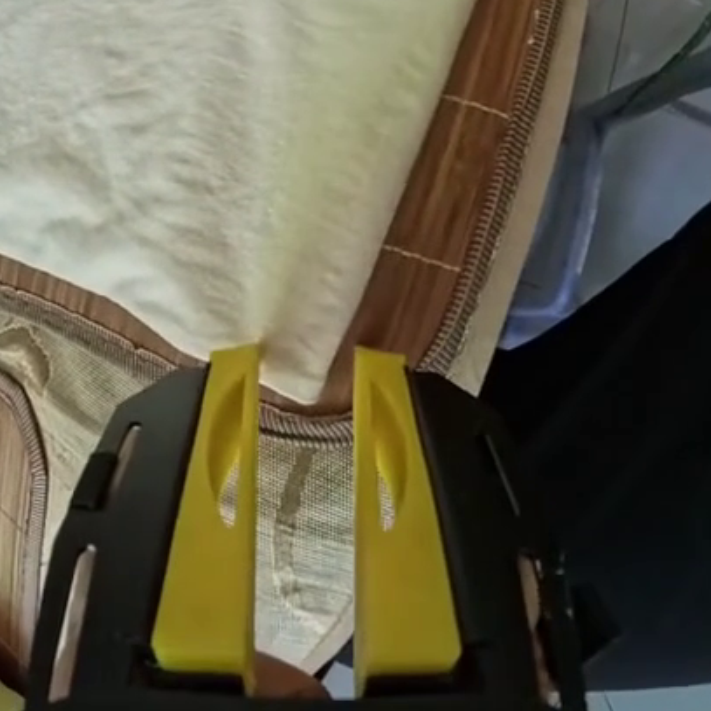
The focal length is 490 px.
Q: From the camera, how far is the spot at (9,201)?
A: roughly 0.287 m
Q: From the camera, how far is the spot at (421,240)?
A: roughly 0.251 m
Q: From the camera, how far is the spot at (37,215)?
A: roughly 0.283 m
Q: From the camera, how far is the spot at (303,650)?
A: roughly 0.314 m
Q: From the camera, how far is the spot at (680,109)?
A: roughly 0.870 m
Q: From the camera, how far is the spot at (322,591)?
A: roughly 0.288 m
